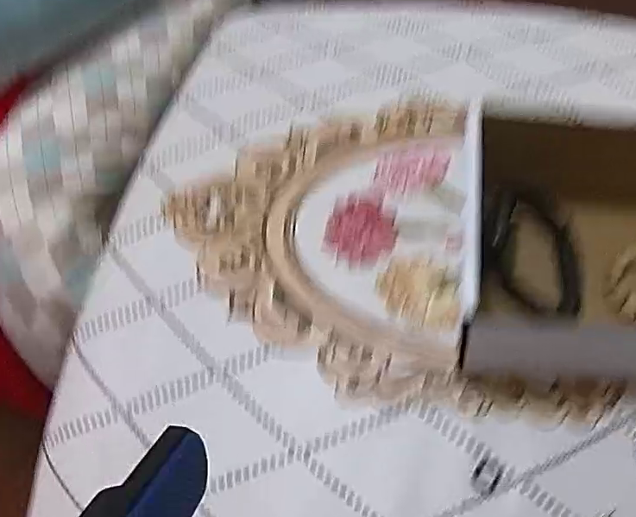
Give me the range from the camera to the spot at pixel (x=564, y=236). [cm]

Roughly 26.3 centimeters.

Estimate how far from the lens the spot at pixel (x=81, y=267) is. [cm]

Roughly 36.9 centimeters.

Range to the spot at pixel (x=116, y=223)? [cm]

Roughly 34.7 centimeters.

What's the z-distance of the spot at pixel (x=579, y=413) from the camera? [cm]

Roughly 22.9 centimeters.

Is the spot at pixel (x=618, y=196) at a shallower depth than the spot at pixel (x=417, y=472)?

No.

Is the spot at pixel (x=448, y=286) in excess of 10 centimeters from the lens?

Yes.

